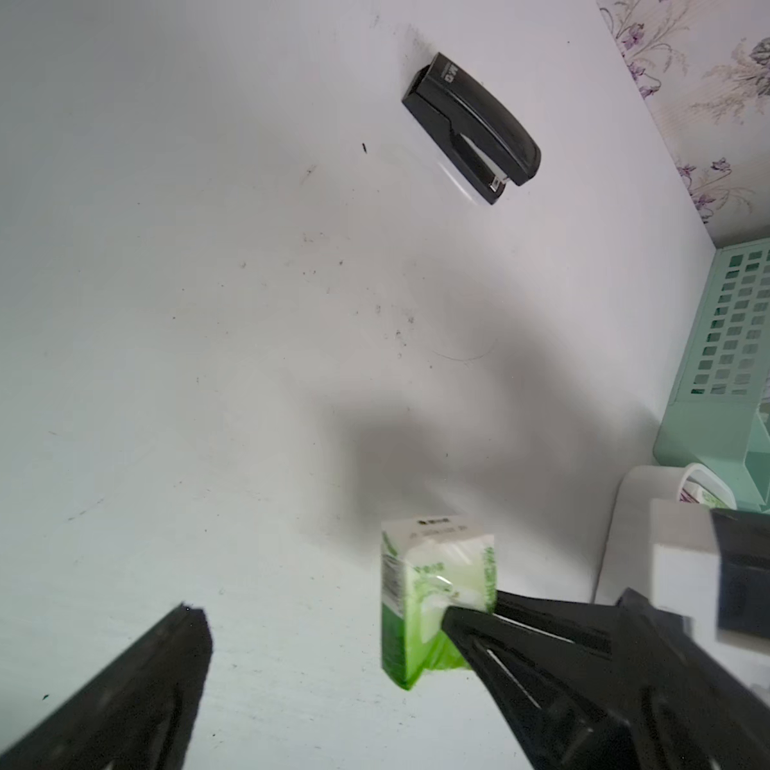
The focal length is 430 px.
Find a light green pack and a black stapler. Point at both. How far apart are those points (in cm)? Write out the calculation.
Light green pack: at (437, 557), depth: about 20.9 cm
Black stapler: at (462, 116), depth: about 29.6 cm
Difference in the image plane: about 25.1 cm
Depth difference = 29.6 - 20.9 = 8.7 cm
Straight-line distance = sqrt(difference in the image plane^2 + depth difference^2) = sqrt(25.1^2 + 8.7^2) = 26.6 cm
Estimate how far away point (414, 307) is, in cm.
31.0
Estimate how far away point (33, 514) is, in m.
0.191
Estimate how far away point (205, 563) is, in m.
0.229
